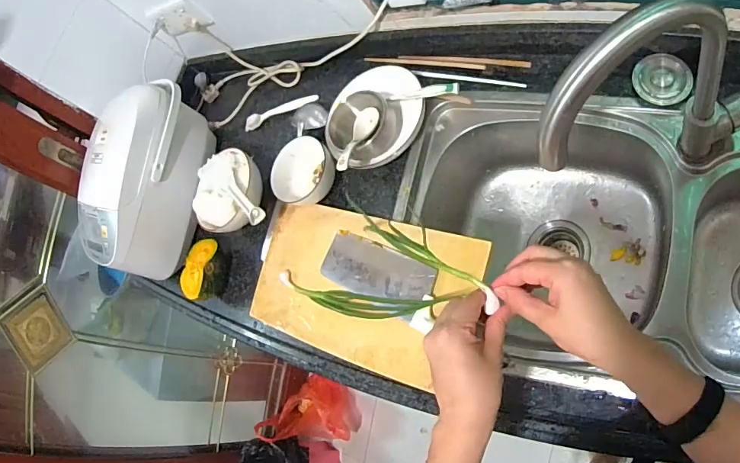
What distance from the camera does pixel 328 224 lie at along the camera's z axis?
0.706 meters

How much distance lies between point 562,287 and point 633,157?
366 millimetres

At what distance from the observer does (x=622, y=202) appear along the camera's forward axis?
672 mm

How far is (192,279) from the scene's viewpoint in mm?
776

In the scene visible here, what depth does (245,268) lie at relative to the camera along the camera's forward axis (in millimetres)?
798

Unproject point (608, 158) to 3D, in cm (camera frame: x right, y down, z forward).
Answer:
(35.5, -10.8, 63.0)

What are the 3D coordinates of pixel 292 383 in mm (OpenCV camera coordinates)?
(-279, 508, 1518)

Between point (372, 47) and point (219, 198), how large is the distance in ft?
1.175

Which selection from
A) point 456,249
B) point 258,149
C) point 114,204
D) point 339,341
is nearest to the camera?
point 456,249

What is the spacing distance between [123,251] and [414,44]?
24.10 inches

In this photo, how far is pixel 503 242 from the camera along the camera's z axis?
756 millimetres

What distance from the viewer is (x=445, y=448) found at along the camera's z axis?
1.160 ft

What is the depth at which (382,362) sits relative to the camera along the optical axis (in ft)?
2.025

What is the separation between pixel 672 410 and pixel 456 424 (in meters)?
0.172

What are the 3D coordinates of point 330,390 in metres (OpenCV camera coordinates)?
(-0.149, 0.514, 1.473)

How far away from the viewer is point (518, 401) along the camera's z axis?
523mm

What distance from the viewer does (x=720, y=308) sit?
55.3 cm

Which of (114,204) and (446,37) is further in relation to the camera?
(114,204)

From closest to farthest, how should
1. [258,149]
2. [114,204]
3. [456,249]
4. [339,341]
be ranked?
[456,249] → [339,341] → [114,204] → [258,149]

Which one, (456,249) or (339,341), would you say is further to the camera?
(339,341)

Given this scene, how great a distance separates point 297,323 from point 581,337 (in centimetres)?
46.8

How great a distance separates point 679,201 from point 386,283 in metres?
0.401
